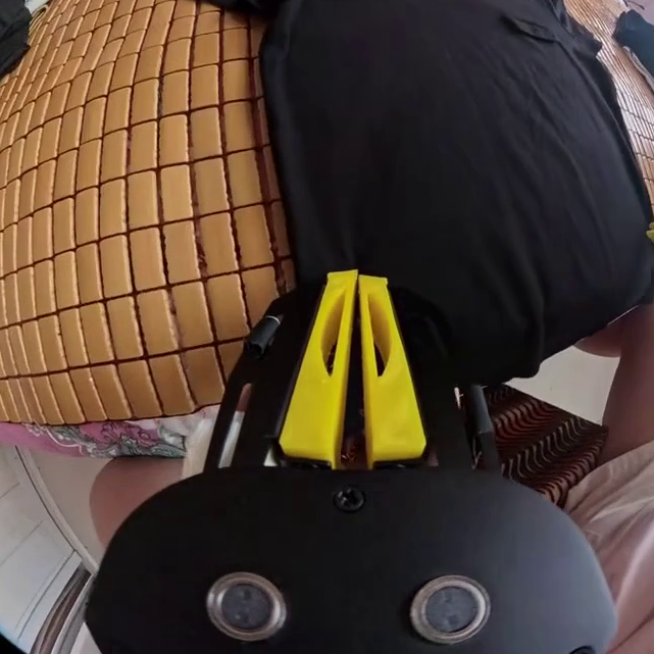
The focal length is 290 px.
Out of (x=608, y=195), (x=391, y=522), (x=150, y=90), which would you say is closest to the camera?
(x=391, y=522)

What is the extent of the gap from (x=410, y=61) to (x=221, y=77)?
0.156 metres

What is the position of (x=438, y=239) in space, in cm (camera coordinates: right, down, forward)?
(7.7, -5.9, 18.2)

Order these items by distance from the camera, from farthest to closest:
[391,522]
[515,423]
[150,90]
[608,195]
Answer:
1. [515,423]
2. [608,195]
3. [150,90]
4. [391,522]

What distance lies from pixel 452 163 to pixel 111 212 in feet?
0.814

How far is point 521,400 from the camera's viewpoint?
42.8cm

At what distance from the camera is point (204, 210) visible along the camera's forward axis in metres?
0.165

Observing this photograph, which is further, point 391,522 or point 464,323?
point 464,323

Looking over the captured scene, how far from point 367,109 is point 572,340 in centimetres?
29.4

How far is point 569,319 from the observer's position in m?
0.213

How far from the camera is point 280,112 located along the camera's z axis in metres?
0.155

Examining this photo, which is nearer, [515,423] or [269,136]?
[269,136]

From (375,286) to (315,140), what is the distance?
119mm

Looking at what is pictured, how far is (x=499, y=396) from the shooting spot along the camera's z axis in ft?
1.523

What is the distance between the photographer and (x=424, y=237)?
0.180 metres

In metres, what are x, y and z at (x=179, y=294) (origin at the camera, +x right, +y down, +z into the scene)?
(-0.093, -0.017, 0.167)

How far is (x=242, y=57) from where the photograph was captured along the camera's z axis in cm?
14.9

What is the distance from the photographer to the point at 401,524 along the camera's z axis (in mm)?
47

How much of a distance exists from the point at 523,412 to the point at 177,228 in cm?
52.1

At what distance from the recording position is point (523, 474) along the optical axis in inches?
11.29

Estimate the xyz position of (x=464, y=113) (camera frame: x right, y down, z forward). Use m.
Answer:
(0.112, -0.172, 0.174)

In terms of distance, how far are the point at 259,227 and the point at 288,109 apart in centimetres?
8.4

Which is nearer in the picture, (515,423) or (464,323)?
(464,323)
